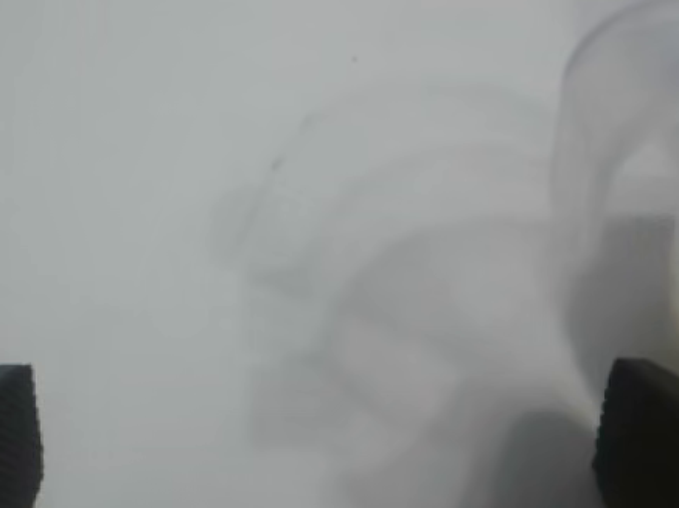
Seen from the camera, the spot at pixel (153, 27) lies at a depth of 23.4 cm.
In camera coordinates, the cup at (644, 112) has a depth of 18.4 cm.
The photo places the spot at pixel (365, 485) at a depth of 14.1 cm.
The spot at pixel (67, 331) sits 17.1 cm from the camera.
